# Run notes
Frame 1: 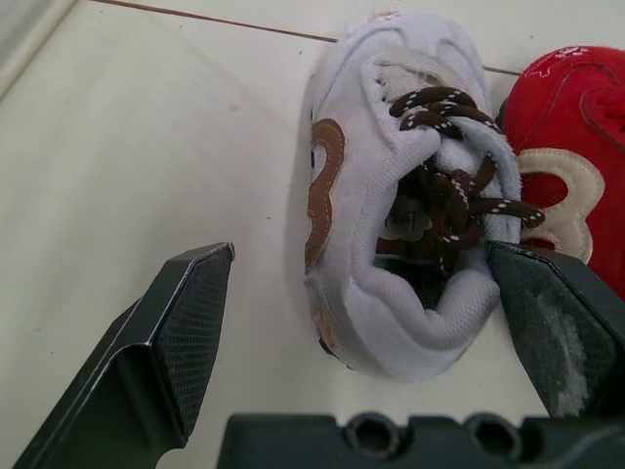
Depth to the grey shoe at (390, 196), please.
Estimated at 92 millimeters.
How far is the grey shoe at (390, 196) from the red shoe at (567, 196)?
I'd say 67 millimeters.
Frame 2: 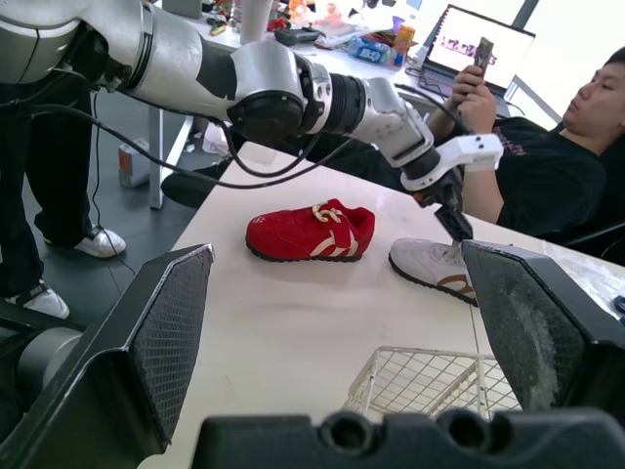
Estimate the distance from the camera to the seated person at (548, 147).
Its depth is about 911 millimeters.
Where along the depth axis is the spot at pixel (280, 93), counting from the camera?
About 323 millimeters.
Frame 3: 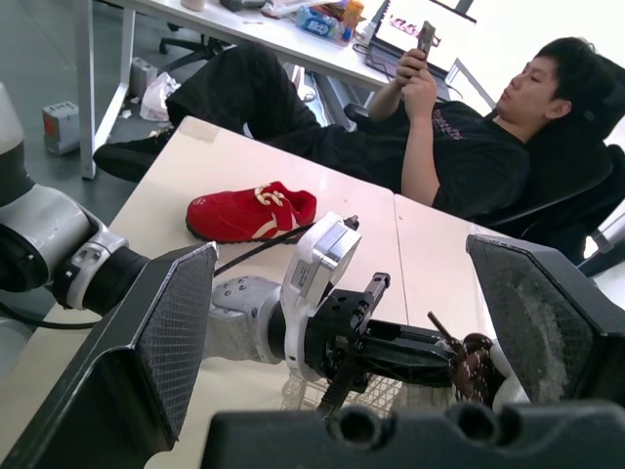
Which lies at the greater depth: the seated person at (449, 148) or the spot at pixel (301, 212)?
Farther: the seated person at (449, 148)
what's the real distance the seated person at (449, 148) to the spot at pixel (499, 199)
~174 millimeters
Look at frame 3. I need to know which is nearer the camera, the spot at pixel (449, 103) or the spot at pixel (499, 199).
That would be the spot at pixel (499, 199).
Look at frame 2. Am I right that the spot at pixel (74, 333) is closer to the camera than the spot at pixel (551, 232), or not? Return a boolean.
true
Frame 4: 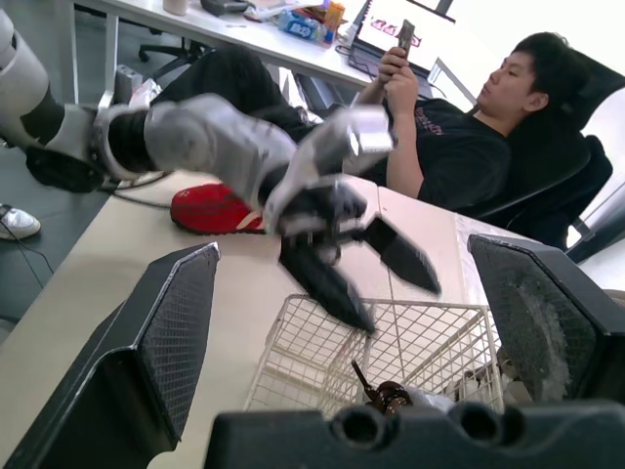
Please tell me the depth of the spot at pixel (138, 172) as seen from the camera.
It's about 370 millimeters away.
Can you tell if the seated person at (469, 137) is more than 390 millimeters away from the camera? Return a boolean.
true
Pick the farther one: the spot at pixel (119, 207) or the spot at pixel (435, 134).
That's the spot at pixel (435, 134).
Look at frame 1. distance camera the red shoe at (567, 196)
It's roughly 119 millimeters from the lens.
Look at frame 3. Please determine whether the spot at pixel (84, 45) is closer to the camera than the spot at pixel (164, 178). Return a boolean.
false
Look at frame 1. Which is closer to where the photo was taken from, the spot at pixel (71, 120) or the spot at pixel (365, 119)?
The spot at pixel (365, 119), it seems.
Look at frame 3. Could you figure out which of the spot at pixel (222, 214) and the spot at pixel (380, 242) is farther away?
The spot at pixel (380, 242) sits farther back.
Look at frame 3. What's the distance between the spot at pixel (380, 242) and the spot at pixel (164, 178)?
Roughly 336 millimeters.
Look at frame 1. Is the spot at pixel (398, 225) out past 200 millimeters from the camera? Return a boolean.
false
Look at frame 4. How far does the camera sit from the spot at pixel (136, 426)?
Depth: 65 millimeters.
